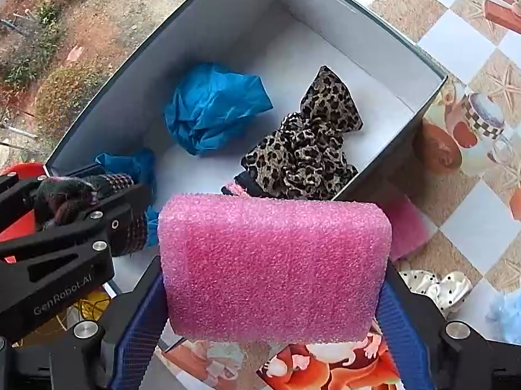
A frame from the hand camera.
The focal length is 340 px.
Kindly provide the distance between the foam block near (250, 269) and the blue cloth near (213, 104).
Around 213 millimeters.
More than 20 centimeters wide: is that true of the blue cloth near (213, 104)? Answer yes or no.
No.
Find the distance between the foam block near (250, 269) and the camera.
Roughly 97 millimeters.
